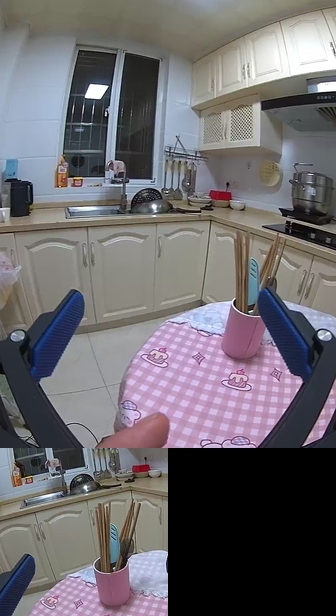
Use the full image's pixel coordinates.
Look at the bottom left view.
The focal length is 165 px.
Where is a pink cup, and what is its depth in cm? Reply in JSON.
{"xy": [112, 586], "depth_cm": 33.4}
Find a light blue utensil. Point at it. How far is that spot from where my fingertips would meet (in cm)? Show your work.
Where the fingertips would meet: pixel (102, 553), depth ≈ 12.9 cm
Light blue utensil: pixel (114, 542), depth ≈ 39.3 cm
Ahead = object depth - fingertip depth = 39.3 - 12.9 = 26.4 cm
Right of the fingertips ≈ 3.0 cm
Down from the fingertips ≈ 4.8 cm
Distance = √(ahead² + right² + down²) = √(26.4² + 3.0² + 4.8²) = 27.0 cm
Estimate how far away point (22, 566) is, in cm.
9.5
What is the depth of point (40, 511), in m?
1.21
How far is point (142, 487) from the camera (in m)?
1.32
